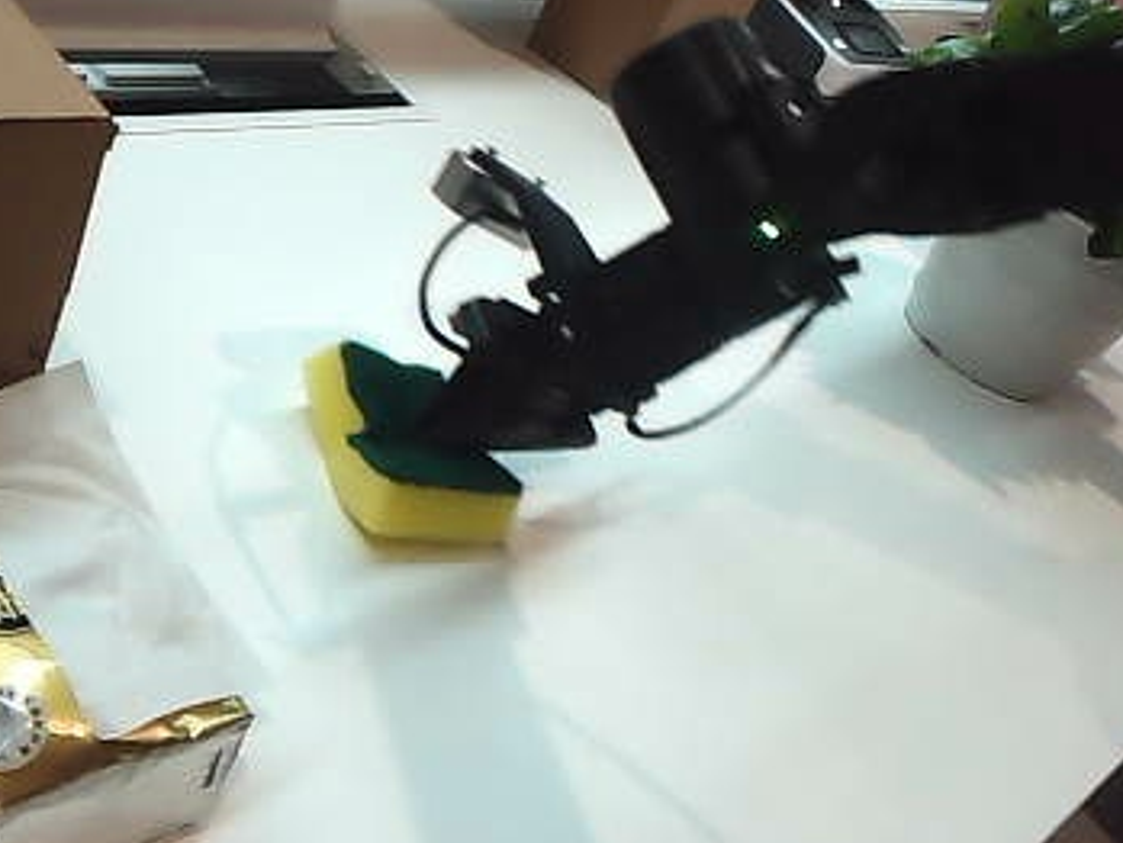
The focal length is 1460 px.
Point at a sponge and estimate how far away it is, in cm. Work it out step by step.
Location: (410, 490)
Edges: (324, 351), (465, 543)
Size in pixels = √((465 - 324)² + (543 - 351)²) = 238 px
Physical size ≈ 10.3 cm
Depth = focal length × physical size / size in pixels = 1460 × 10.3 / 238 = 63.2 cm
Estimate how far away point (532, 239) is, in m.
0.635
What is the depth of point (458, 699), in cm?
55.9
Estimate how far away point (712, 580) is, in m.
0.688
